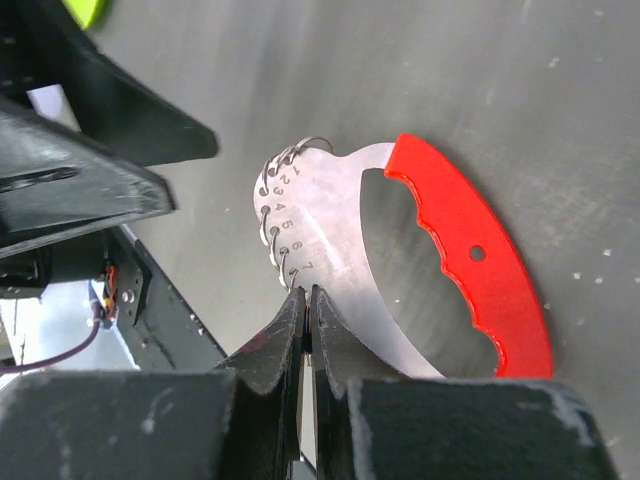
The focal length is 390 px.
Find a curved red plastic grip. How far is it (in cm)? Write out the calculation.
Position in the image: (494, 284)
Edge pixels: (444, 273), (508, 238)
Size in the image = sqrt((508 - 444)**2 + (273 - 238)**2) = 73 px
Actual size ~ 2.8 cm
Distance from the camera = focal length * actual size / size in the image = 390 * 2.8 / 73 = 15.0 cm
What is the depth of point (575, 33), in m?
0.14
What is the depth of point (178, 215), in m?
0.34
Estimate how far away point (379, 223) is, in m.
0.20
